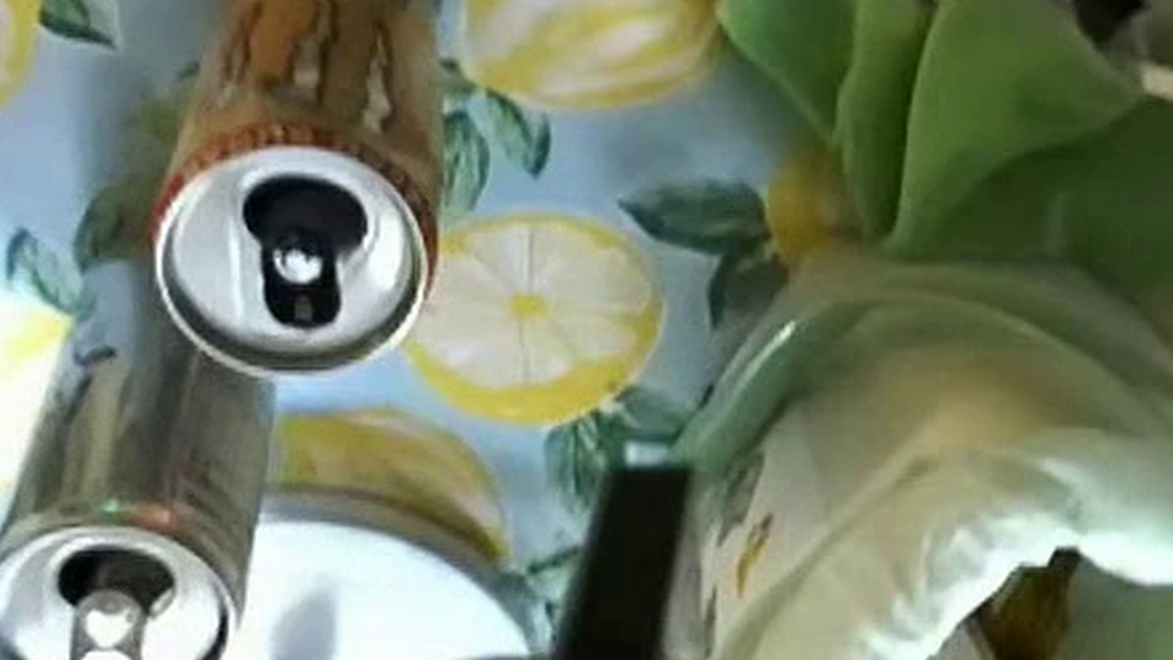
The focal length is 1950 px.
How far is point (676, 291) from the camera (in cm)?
59.7
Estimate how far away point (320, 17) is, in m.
0.46
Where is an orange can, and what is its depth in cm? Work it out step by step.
Position in the image: (304, 163)
Endpoints: (186, 114), (436, 187)
Span in pixels = √((436 - 186)² + (187 - 114)²) = 260 px
Real span ≈ 5.4 cm
Depth = focal length × real span / span in pixels = 1950 × 5.4 / 260 = 40.5 cm
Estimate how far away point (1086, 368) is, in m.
0.45
